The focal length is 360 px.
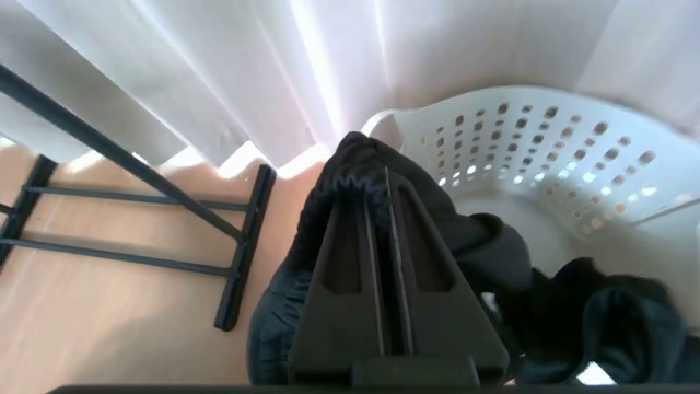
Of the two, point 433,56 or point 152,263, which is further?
point 152,263

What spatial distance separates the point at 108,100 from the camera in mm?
761

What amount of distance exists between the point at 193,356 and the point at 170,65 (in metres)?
0.61

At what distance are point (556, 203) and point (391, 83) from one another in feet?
1.30

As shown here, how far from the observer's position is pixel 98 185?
1.03m

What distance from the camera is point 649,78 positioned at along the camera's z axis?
0.46 metres

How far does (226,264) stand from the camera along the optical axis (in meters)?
0.84

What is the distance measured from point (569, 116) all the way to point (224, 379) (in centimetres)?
79.8

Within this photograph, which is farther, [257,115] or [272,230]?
[272,230]

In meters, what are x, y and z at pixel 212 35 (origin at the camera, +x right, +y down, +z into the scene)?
(-0.213, -0.256, 0.549)

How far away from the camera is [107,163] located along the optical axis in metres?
1.07

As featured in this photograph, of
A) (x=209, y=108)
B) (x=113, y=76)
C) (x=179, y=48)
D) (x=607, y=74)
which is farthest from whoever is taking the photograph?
(x=209, y=108)

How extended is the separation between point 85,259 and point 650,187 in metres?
1.23

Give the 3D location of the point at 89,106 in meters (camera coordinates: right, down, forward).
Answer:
(-0.562, -0.200, 0.755)

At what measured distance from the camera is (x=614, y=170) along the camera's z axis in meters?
0.53

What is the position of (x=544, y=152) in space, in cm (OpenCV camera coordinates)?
(33.5, -7.9, 60.4)

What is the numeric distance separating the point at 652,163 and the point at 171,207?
101.1cm

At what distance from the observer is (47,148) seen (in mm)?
1014

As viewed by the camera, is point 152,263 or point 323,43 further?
point 152,263

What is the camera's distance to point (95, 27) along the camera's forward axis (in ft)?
1.84

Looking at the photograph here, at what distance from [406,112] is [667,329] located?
0.36 meters

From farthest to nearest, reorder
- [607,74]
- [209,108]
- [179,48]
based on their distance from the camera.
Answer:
[209,108]
[179,48]
[607,74]

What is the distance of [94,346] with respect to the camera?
2.719ft
